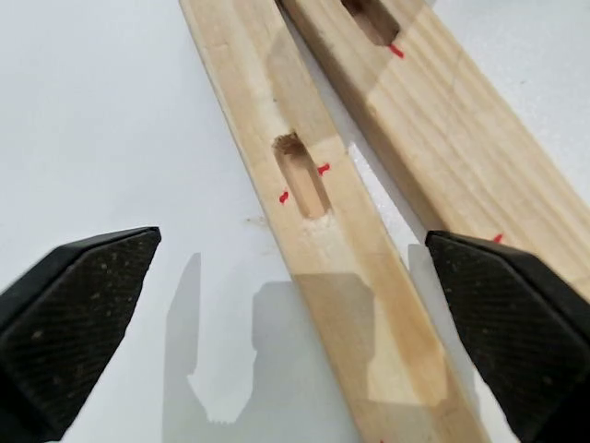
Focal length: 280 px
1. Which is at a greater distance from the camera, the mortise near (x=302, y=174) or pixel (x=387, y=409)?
The more distant is the mortise near (x=302, y=174).
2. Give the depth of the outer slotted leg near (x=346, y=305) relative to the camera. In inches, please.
Roughly 3.9 in.
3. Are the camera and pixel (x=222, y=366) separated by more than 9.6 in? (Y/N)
N
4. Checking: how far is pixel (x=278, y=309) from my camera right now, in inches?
It's 4.8 in away.
